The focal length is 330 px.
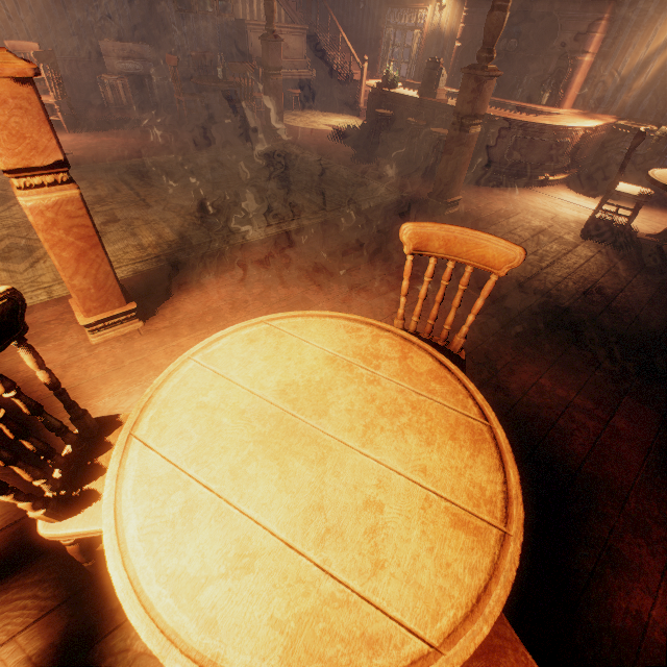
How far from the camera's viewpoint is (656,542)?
1782mm

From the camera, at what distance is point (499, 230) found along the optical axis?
459 cm

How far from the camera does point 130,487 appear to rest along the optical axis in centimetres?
103

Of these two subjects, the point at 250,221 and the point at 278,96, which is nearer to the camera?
the point at 250,221

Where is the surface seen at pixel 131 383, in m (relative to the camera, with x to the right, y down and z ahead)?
(-1.38, 0.34, 2.28)

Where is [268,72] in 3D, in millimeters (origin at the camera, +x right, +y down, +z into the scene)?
(-1276, -5116, 6535)

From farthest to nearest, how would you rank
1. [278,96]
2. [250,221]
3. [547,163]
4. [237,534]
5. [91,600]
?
[278,96] → [547,163] → [250,221] → [91,600] → [237,534]

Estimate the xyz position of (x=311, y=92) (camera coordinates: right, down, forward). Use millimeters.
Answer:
(-679, -7314, 10109)

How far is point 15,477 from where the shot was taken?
5.84 feet

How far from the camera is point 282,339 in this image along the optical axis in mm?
1562

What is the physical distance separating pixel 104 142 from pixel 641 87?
33.2 ft

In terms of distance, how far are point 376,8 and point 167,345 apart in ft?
38.9

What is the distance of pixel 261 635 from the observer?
0.81m

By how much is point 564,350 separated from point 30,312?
176 inches

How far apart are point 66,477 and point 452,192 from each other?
16.6 feet

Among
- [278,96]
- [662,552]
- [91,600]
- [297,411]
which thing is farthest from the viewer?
[278,96]

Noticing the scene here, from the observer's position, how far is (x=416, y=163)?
670cm

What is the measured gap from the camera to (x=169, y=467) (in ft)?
3.56

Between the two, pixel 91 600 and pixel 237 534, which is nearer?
pixel 237 534

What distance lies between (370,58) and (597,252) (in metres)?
9.73

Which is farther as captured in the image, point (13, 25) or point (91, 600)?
point (13, 25)

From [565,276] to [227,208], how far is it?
13.7 ft

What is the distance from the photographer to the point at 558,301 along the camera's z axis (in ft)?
11.2
